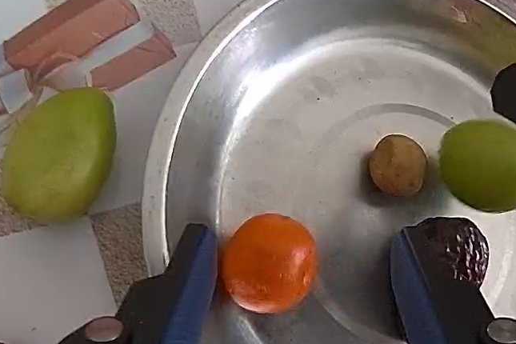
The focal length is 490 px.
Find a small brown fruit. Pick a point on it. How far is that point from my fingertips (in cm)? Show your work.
Where the fingertips would meet: at (297, 235), depth ≈ 13.1 cm
Small brown fruit: at (397, 164), depth ≈ 19.6 cm
Ahead = object depth - fingertip depth = 19.6 - 13.1 = 6.5 cm
Right of the fingertips ≈ 4.0 cm
Down from the fingertips ≈ -1.1 cm
Straight-line distance = √(ahead² + right² + down²) = √(6.5² + 4.0² + (-1.1)²) = 7.7 cm
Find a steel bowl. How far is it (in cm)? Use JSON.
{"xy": [203, 104], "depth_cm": 17.8}
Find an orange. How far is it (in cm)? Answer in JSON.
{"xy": [269, 262], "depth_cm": 15.5}
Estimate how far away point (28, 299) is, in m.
0.154
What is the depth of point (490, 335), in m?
0.074
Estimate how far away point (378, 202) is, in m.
0.211
